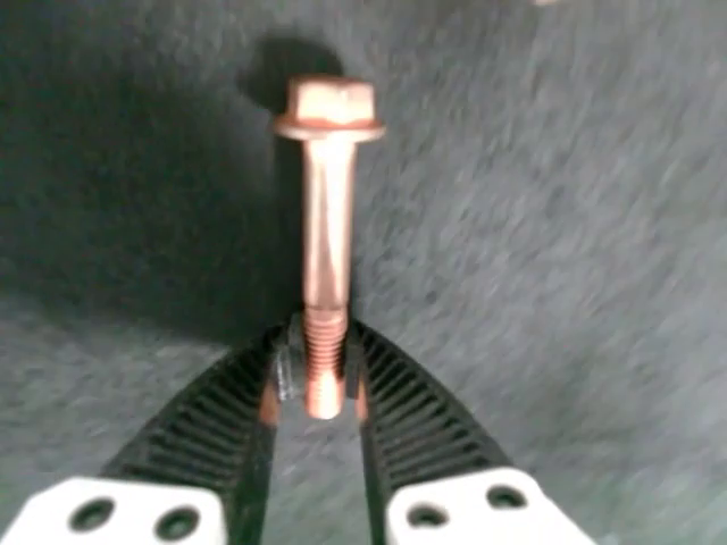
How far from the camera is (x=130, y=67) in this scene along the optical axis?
9.6 cm

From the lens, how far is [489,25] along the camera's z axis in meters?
0.096

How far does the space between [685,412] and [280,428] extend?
0.333 feet

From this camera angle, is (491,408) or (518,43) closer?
(518,43)

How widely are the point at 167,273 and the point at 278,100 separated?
4.4cm

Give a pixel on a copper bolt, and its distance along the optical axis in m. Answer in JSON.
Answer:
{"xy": [326, 227], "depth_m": 0.104}

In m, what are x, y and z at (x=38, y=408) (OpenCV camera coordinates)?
(-0.077, 0.032, 0.122)

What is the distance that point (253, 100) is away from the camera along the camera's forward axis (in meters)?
0.099

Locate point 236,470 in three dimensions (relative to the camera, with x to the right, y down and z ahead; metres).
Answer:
(-0.021, 0.032, 0.084)

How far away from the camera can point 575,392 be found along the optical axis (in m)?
0.126

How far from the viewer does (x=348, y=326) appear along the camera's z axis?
0.117 meters

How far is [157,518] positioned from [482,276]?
7.7 centimetres

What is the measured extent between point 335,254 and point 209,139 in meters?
0.034

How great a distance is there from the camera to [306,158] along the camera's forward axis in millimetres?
99

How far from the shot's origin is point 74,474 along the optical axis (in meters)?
0.130

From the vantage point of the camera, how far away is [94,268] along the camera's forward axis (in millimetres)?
110

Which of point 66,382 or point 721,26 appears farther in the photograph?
point 66,382

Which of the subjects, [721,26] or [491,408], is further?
[491,408]
